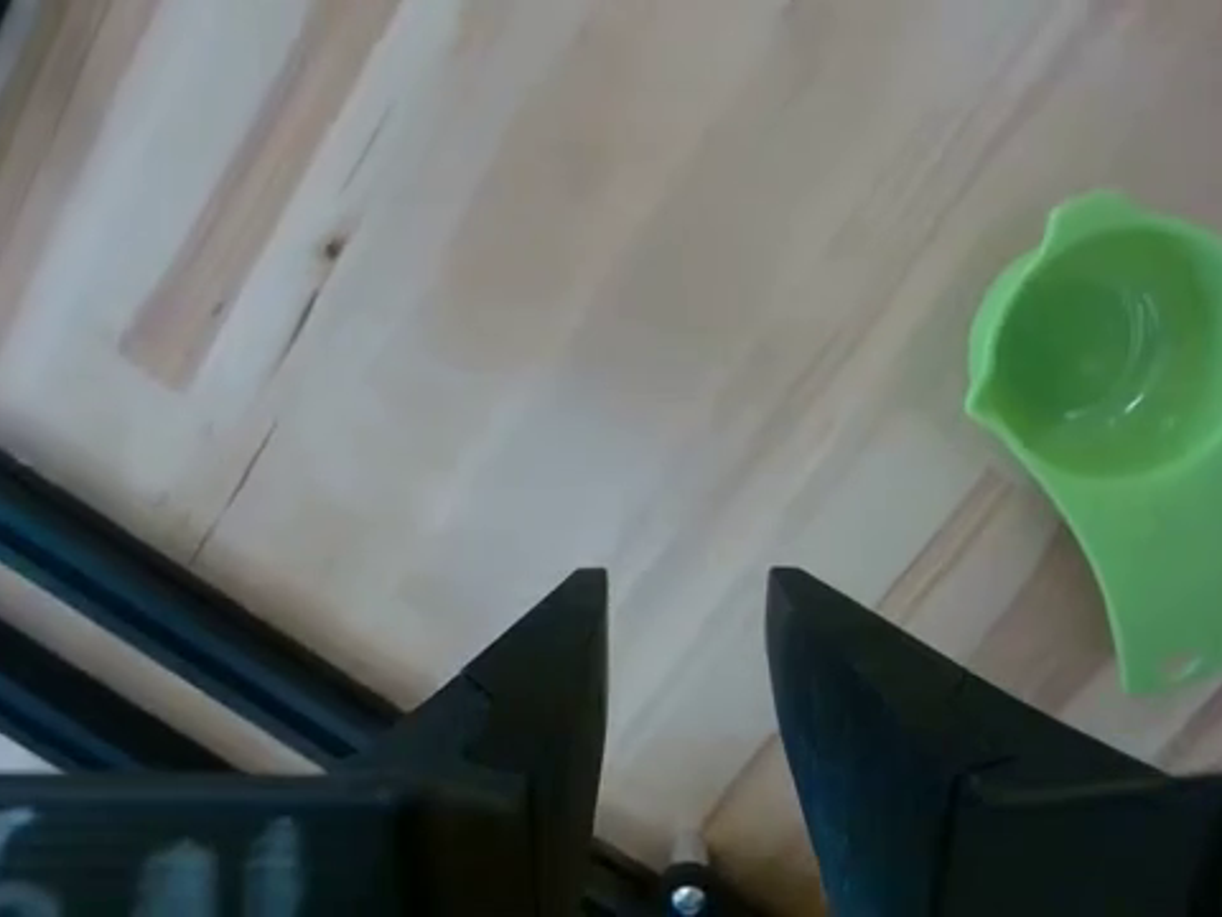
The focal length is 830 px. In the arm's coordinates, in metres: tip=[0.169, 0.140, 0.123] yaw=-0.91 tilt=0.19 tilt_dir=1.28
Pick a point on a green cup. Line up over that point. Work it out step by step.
Green cup: pixel (1126, 360)
Where the gripper would land: (709, 440)
Offset right in the image ≈ 0.113 m
Offset up in the image ≈ 0.025 m
Image right, in the arm's axes = (cos(yaw), sin(yaw)) = (cos(-0.91), sin(-0.91)) = (0.614, -0.790)
Image up, in the arm's axes = (-sin(yaw), cos(yaw)) = (0.790, 0.614)
Move = offset right × image right + offset up × image up = 0.113 × (0.614, -0.790) + 0.025 × (0.790, 0.614) = (0.089, -0.074) m
Target = tip + move = (0.169, 0.140) + (0.089, -0.074) = (0.258, 0.066) m
Distance to move = √(0.089² + (-0.074)²) = 0.116 m
Already lined up (within 0.02 m)? 0.116 ≥ 0.02, so no
